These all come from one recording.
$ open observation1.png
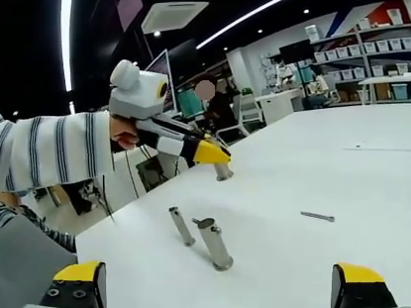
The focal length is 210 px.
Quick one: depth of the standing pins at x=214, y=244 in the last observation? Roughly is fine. The camera is 0.21m from the standing pins at x=214, y=244 in the last observation.
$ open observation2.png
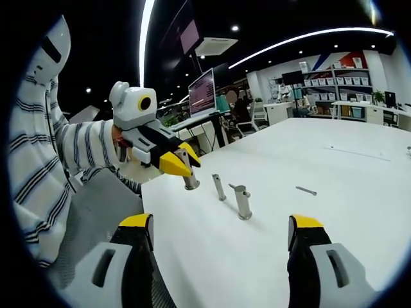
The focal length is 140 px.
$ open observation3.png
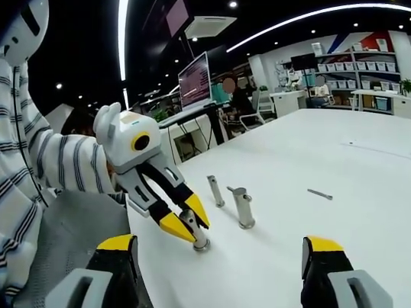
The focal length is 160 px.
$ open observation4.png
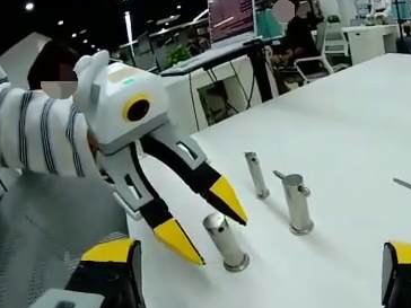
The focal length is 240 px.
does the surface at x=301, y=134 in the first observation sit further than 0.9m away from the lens No.
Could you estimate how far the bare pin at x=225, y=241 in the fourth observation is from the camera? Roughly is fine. 0.20m, roughly.
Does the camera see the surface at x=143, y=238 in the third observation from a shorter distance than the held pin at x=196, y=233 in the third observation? No.
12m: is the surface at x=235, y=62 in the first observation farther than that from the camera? No.
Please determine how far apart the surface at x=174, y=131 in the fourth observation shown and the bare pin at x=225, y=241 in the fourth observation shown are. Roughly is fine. About 0.12m apart.
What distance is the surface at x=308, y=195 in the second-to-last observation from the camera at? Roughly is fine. That's 0.24m.
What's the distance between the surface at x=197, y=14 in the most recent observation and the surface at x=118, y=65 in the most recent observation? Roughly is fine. approx 5.50m
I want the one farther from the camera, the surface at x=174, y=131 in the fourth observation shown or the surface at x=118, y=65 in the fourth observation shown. The surface at x=174, y=131 in the fourth observation shown is deeper.
